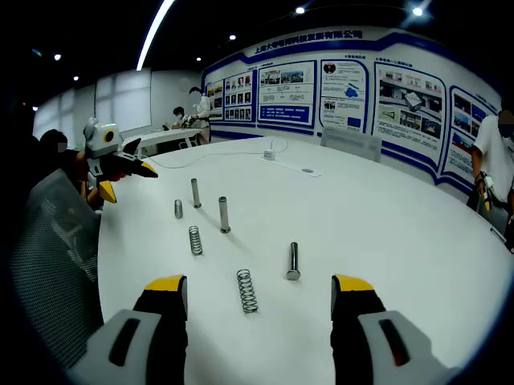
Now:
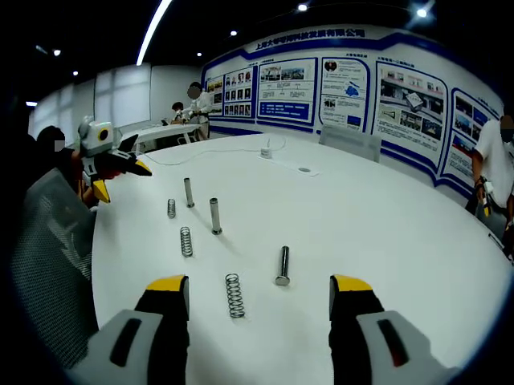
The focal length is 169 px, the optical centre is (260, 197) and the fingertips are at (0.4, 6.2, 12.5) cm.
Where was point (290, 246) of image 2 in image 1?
[298, 242]
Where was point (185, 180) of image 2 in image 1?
[192, 180]
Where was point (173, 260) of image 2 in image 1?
[178, 259]
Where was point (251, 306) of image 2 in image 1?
[264, 301]
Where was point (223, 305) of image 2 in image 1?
[235, 301]
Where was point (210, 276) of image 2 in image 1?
[220, 273]
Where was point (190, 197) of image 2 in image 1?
[197, 198]
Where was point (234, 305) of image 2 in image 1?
[247, 300]
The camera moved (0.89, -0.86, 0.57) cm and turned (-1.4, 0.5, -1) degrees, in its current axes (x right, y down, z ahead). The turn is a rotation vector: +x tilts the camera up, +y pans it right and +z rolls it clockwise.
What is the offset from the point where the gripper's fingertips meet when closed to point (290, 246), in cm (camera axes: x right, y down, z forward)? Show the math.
Same point in image 1: (298, 242)
Lens distortion: small
With the camera's turn undone = (298, 242) rotated by (1.4, -0.5, 1) degrees = (295, 238)
Disparity in y = 238 − 246 = -8 px, too small to triangulate
Depth ≈ 23.8 cm
Right of the camera ≈ 4.5 cm
Down from the camera ≈ 7.1 cm
Offset = (right, down, depth) − fingertips = (4.5, 7.1, 23.8) − (0.4, 6.2, 12.5) = (4.1, 0.9, 11.3) cm
Is that point where the fingertips would close? no
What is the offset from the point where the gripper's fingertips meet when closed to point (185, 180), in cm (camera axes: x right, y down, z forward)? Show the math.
Same point in image 1: (192, 180)
Lens distortion: small
With the camera's turn undone = (192, 180) rotated by (1.4, -0.5, 1) degrees = (190, 175)
Disparity in x = 190 − 185 = 5 px, too small to triangulate
Depth ≈ 28.9 cm
Right of the camera ≈ -13.7 cm
Down from the camera ≈ -3.3 cm
Offset = (right, down, depth) − fingertips = (-13.7, -3.3, 28.9) − (0.4, 6.2, 12.5) = (-14.1, -9.5, 16.4) cm
Is that point where the fingertips would close? no
